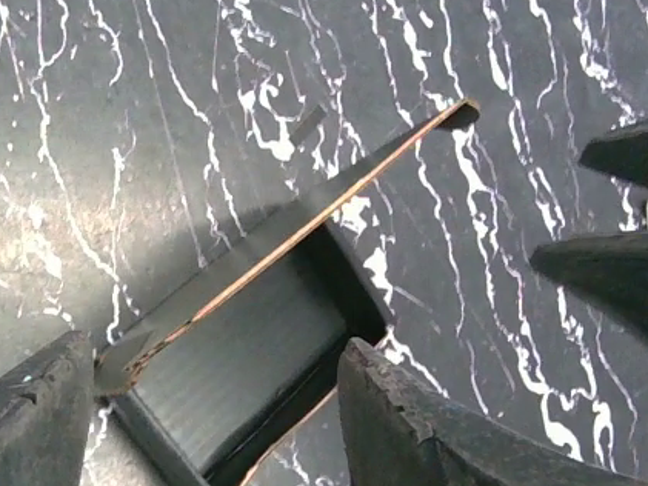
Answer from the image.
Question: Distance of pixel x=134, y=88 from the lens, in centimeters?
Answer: The depth is 30.2 cm.

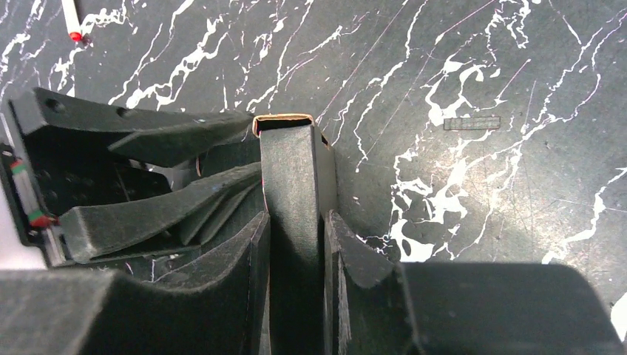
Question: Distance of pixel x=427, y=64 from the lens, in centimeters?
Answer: The depth is 19.5 cm.

